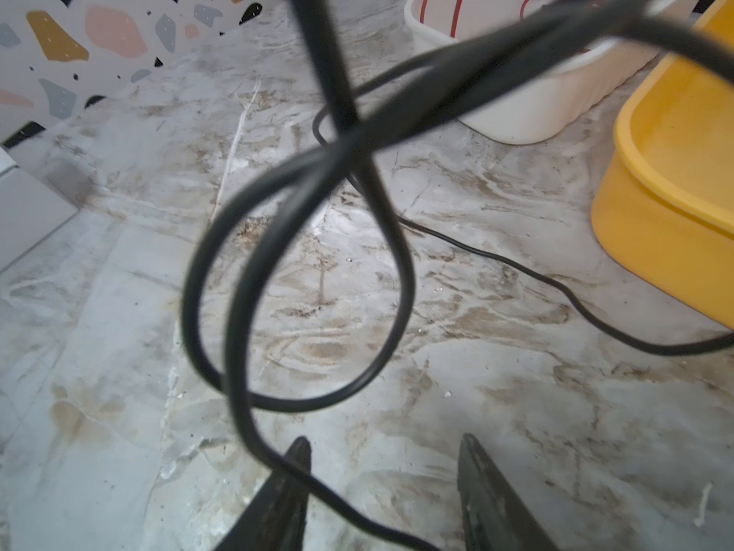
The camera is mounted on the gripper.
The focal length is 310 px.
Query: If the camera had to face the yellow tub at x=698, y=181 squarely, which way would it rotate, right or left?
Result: right
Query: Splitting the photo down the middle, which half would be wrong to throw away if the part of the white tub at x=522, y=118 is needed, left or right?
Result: right
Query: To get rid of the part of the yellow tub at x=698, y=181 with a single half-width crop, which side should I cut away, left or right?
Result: right
